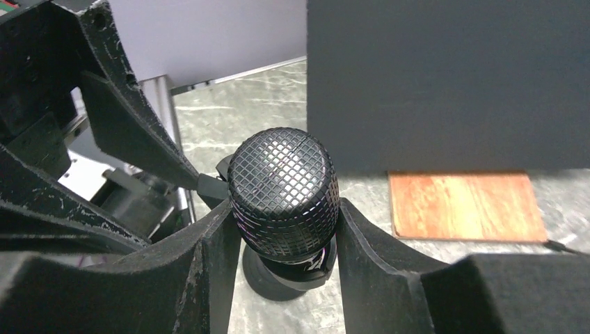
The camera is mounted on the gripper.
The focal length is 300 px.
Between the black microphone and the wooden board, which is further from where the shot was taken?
The more distant is the wooden board.

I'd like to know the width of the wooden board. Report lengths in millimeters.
My estimate is 105 millimeters.

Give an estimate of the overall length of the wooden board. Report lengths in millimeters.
Around 223 millimeters long.

